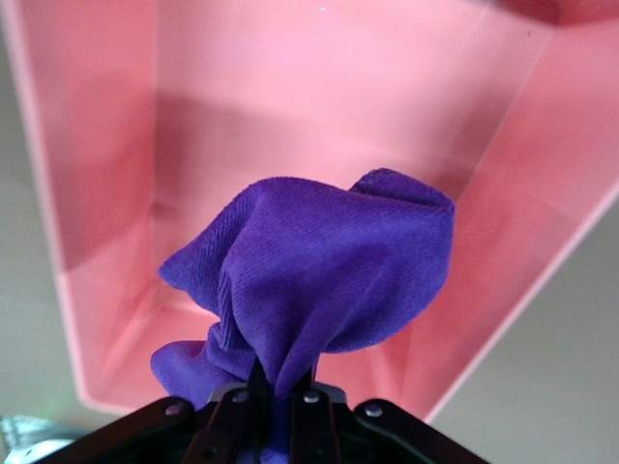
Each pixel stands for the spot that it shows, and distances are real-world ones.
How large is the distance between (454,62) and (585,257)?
0.195 m

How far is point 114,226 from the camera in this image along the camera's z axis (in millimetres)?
239

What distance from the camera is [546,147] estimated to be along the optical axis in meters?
0.191

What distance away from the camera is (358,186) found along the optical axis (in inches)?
5.78

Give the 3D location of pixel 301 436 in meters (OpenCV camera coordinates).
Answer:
(-0.003, 0.050, 0.092)

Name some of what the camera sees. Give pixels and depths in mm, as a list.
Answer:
- pink bin [290,77]: 223 mm
- cloth [319,270]: 137 mm

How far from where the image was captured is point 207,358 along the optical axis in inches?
6.05

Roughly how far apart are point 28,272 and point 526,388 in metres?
0.500

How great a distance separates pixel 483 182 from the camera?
0.240 m

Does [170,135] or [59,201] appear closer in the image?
[59,201]

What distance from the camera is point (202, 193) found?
0.272m

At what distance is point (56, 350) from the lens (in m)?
0.394

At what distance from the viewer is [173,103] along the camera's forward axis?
0.236m

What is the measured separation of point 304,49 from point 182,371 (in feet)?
0.597

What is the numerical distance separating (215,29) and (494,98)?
0.169m

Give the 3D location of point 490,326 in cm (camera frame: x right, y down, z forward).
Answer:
(9.8, 5.1, 20.4)

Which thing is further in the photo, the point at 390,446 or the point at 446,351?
the point at 446,351

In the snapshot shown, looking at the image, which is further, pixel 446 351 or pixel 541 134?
pixel 446 351
